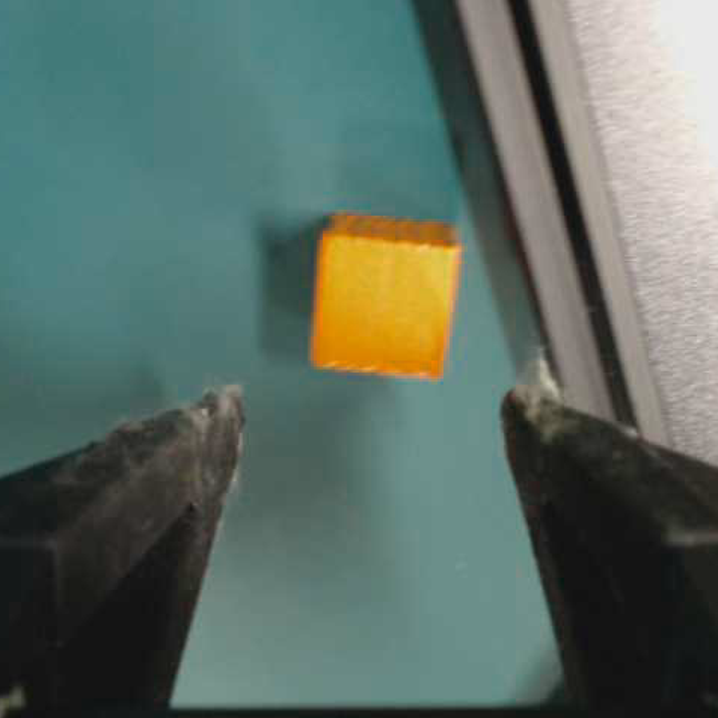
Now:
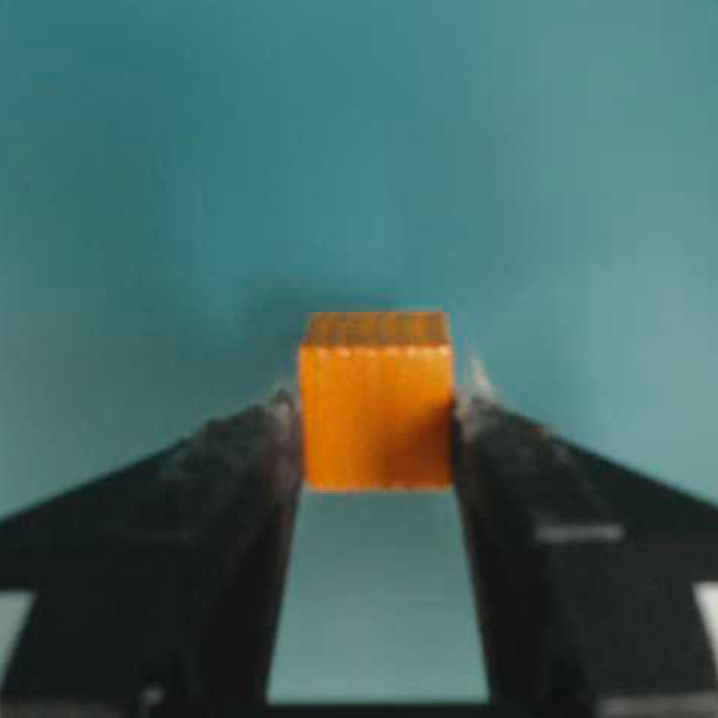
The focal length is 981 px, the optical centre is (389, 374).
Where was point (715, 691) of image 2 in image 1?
on the gripper
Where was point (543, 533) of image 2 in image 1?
on the gripper
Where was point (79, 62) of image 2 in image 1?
out of view
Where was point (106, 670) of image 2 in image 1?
on the gripper
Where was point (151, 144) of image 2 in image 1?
out of view
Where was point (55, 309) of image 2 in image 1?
out of view
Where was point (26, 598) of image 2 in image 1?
on the gripper
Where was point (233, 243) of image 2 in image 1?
out of view
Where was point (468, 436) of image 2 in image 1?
on the gripper
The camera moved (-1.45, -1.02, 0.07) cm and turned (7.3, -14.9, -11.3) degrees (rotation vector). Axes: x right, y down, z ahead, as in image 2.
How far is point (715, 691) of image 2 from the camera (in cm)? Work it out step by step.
Same point in image 1: it moves with the camera, so can't triangulate
Depth by eye ≈ 7.8 cm
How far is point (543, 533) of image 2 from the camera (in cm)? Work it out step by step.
Same point in image 1: it moves with the camera, so can't triangulate
Depth by eye ≈ 9.3 cm
